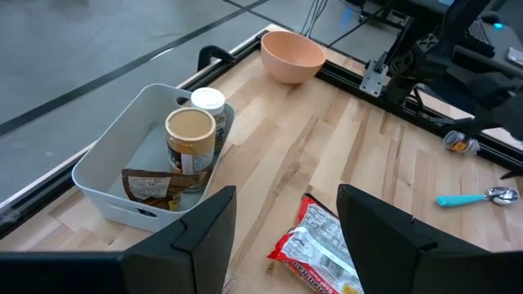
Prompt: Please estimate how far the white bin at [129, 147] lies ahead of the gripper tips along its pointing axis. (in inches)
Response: 10.1 in

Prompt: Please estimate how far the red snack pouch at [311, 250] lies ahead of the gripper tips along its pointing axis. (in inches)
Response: 6.6 in

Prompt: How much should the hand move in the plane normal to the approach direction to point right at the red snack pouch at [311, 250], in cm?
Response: right: 4.9 cm, down: 17.4 cm

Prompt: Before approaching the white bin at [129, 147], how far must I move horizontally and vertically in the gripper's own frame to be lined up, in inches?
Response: left: 8.0 in, down: 2.8 in

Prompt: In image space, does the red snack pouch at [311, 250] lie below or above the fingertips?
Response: below

